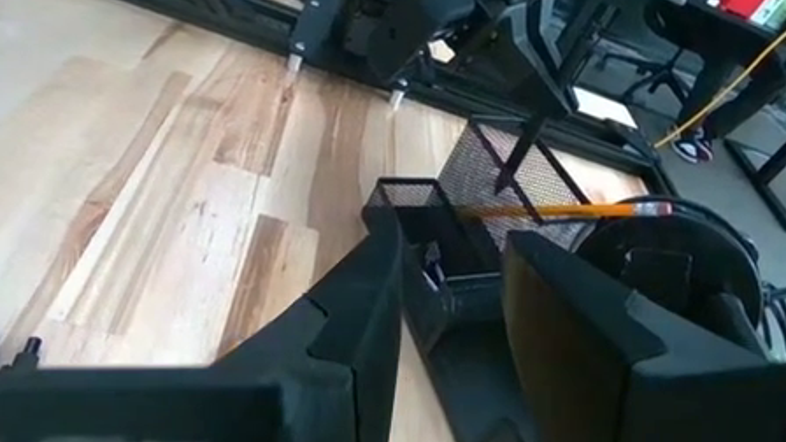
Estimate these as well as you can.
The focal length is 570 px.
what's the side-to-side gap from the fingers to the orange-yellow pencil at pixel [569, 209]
Approximately 9.0 cm to the right.
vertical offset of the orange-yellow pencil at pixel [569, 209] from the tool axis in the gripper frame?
The gripper should go 10.5 cm down.
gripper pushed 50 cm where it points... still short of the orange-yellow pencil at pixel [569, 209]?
Nope
